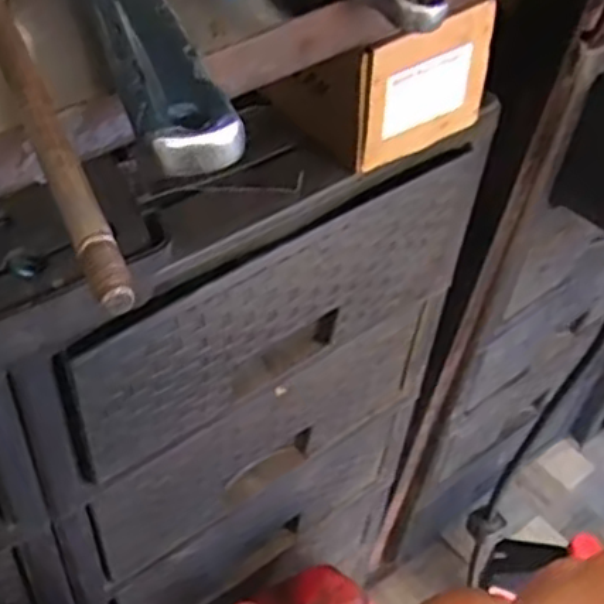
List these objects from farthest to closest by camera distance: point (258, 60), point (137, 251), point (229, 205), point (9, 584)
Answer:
1. point (9, 584)
2. point (229, 205)
3. point (137, 251)
4. point (258, 60)

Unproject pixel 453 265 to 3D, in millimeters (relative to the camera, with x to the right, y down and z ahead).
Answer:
(118, -28, 693)

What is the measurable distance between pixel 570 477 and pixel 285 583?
0.62 m

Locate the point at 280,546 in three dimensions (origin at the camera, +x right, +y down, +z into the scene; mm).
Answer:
(-21, 243, 847)

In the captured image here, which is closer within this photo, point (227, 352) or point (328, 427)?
point (227, 352)

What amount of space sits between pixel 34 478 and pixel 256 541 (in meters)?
0.35

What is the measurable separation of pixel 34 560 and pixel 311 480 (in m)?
0.30

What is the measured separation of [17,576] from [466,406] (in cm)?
55.8

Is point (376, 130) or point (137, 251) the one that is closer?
point (137, 251)

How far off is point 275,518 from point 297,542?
0.07 m

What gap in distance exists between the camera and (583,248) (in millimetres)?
871

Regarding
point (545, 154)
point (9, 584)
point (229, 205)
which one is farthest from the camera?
point (545, 154)

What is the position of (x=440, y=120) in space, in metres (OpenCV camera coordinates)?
(0.082, -0.107, 0.528)

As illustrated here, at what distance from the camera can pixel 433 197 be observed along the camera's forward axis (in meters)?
0.59

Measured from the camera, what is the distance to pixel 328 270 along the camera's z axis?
55.6 centimetres

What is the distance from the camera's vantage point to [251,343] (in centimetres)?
54.5

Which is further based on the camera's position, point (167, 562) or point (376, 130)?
point (167, 562)

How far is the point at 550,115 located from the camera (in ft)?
2.13

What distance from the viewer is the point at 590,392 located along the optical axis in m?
1.25

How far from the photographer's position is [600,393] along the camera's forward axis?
126.7 cm

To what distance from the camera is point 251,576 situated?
2.769ft

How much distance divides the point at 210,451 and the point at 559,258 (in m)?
0.43

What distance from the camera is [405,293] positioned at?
2.140 ft
